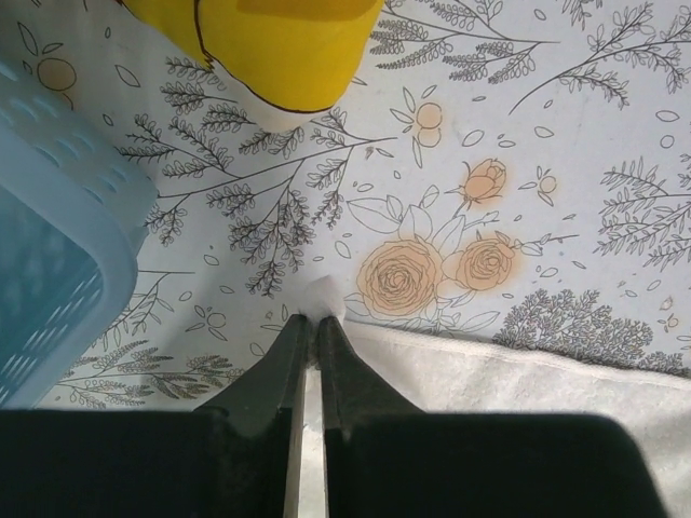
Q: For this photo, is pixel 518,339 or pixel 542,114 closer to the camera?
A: pixel 542,114
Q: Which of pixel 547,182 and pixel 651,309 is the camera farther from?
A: pixel 651,309
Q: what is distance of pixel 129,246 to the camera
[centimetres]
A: 10.3
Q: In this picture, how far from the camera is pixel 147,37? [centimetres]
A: 15.9
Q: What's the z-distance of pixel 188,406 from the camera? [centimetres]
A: 22.1
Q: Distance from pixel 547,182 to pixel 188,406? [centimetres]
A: 19.6
